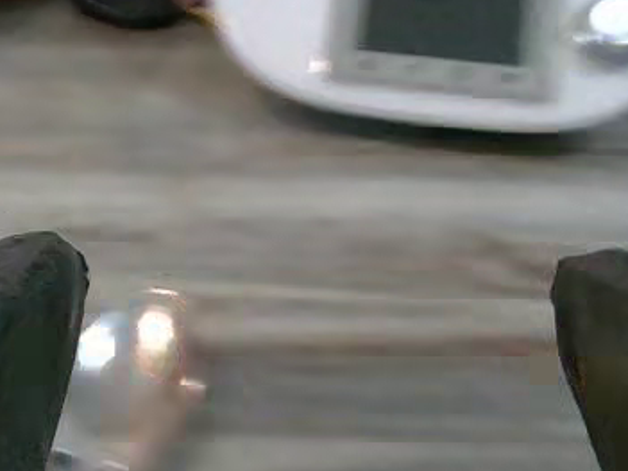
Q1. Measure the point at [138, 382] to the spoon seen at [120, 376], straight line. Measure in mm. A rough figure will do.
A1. ~6 millimetres

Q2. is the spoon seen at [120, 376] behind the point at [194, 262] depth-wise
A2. No

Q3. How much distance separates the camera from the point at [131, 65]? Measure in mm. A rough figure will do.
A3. ~493 millimetres

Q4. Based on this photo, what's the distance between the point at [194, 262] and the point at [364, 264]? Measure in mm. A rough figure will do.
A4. ~70 millimetres

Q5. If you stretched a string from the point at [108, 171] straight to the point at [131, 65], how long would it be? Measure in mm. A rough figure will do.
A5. ~171 millimetres

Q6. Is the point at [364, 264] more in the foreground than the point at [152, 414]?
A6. No

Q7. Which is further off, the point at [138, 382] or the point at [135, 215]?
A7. The point at [135, 215]

